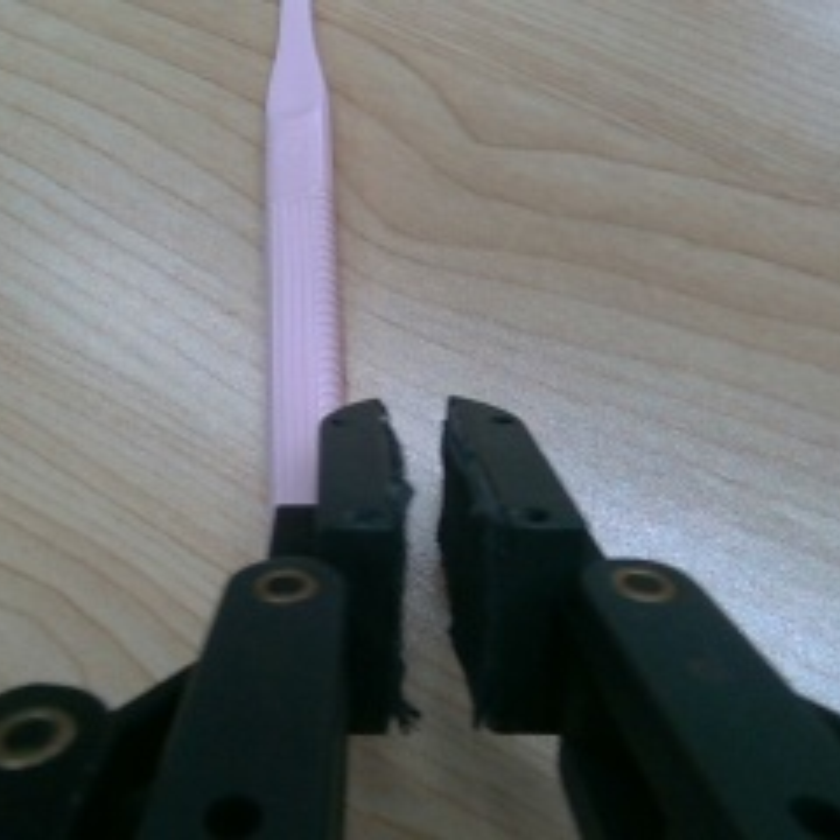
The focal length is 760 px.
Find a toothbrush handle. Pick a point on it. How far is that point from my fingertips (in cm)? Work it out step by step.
Where the fingertips would meet: pixel (408, 463), depth ~ 11.2 cm
Toothbrush handle: pixel (302, 229), depth ~ 13.9 cm
Ahead = object depth - fingertip depth = 13.9 - 11.2 = 2.7 cm
Right of the fingertips ~ -1.7 cm
Down from the fingertips ~ -4.1 cm
Total distance = sqrt(ahead**2 + right**2 + down**2) = sqrt(2.7**2 + (-1.7)**2 + (-4.1)**2) = 5.2 cm
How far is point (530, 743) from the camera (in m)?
0.108
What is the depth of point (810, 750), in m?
0.050
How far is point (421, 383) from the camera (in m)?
0.129
